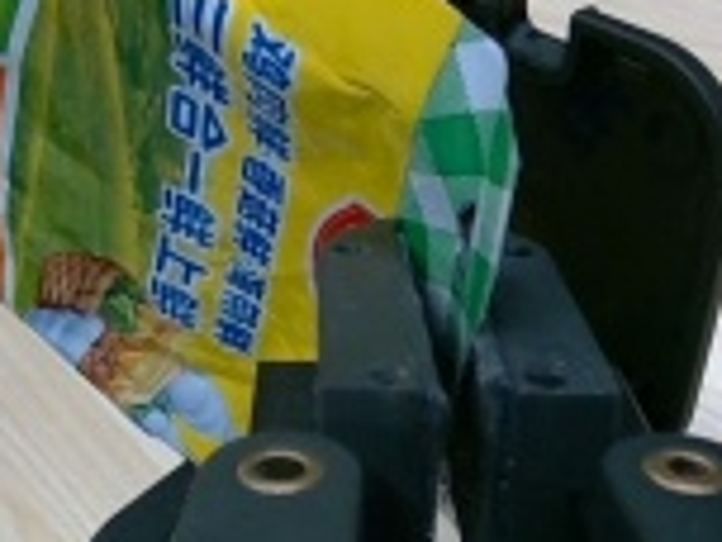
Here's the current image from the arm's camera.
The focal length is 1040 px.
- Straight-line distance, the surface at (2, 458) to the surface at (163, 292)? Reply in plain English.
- Measured in 3D, the distance from the surface at (2, 458) to the surface at (163, 292) is 193 mm.
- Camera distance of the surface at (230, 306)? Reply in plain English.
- From the lens, the surface at (230, 306) is about 148 mm away.
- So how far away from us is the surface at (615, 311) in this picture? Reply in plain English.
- The estimated depth of the surface at (615, 311) from the camera is 160 mm.
